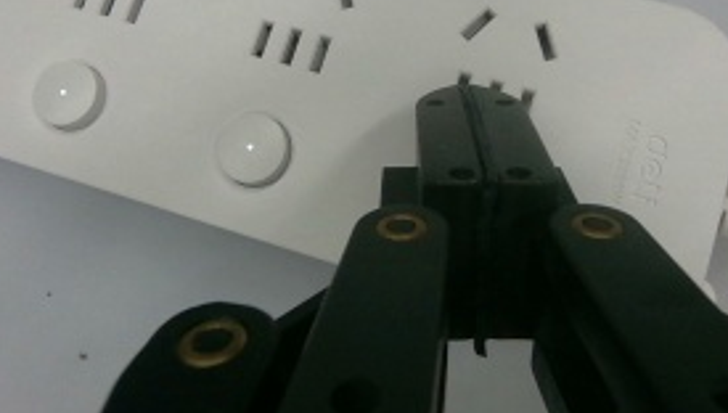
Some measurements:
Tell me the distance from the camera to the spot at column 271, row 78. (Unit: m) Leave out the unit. 0.122
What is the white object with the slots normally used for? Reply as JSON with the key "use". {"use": "supplying electricity to several plugged-in devices"}
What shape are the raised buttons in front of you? The buttons are round.
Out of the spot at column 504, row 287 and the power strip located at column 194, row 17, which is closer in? spot at column 504, row 287
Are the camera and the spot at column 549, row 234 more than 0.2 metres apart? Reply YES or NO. NO
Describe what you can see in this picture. My black gripper is over a white power strip with round buttons and plug slots, which lies on a plain greyish surface.
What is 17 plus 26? 17 plus 26 is 43.
